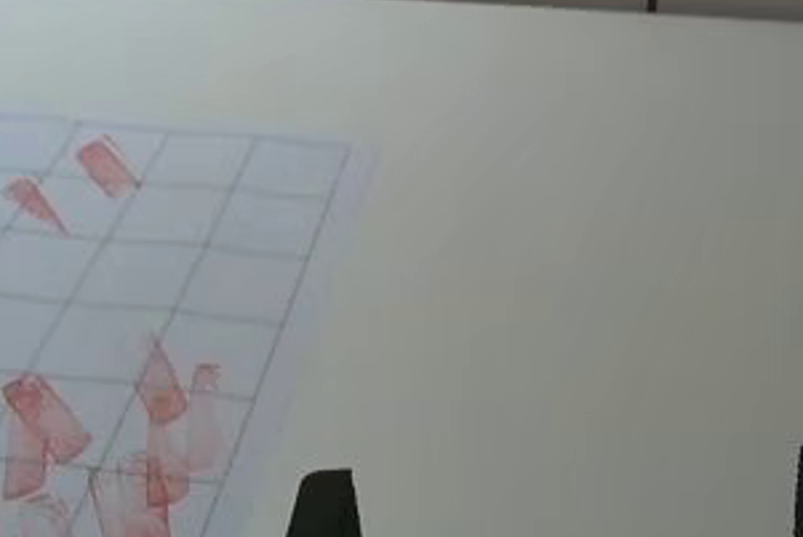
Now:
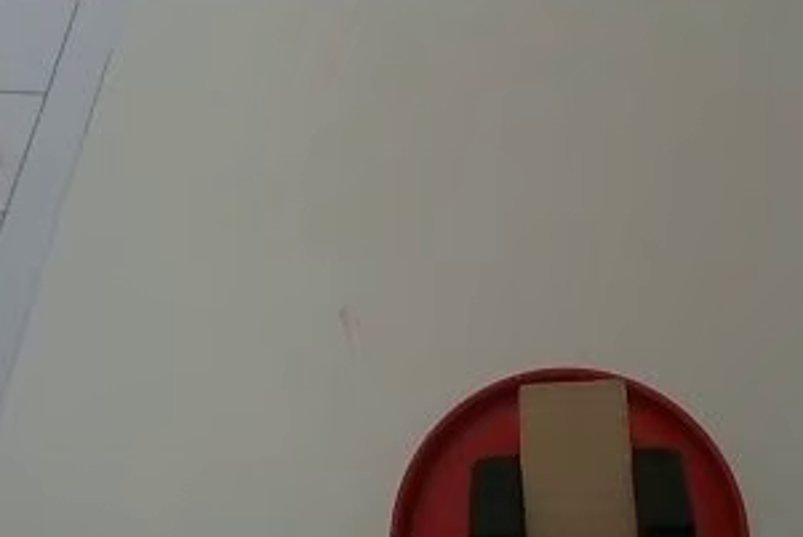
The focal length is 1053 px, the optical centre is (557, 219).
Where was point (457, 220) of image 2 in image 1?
[539, 506]
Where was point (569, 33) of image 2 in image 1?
[622, 373]
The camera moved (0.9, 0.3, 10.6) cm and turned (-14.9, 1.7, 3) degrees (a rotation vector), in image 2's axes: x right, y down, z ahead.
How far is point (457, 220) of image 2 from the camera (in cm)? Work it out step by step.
Match in image 1: (539, 506)
Lens distortion: small
Without the rotation = (539, 506) rotated by (14.9, -1.7, -3) degrees = (516, 227)
Parallax in x = 516 - 457 = 59 px
Pixels from centre = 516 - 557 = -41 px
Depth = (focal length × move right - pixels from centre × move ahead) / parallax = (1053 × 0.9 - (-41) × 10.6) / 59 = (947.7 - (-434.6)) / 59 = 1382.3 / 59 = 23.4 cm
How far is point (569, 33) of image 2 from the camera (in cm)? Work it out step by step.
Match in image 1: (622, 373)
Lens distortion: small
Without the rotation = (622, 373) rotated by (14.9, -1.7, -3) degrees = (591, 95)
Parallax in y = 95 - 33 = 62 px
Pixels from centre = 95 - 219 = -124 px
Depth = (focal length × move down - pixels from centre × move ahead) / parallax = (1053 × 0.3 - (-124) × 10.6) / 62 = (315.9 - (-1314.4)) / 62 = 1630.3 / 62 = 26.3 cm
